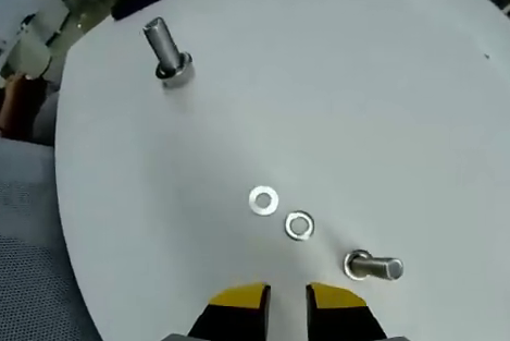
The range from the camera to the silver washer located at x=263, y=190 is 15.4 centimetres.
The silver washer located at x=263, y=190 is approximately 1.9 centimetres in width.
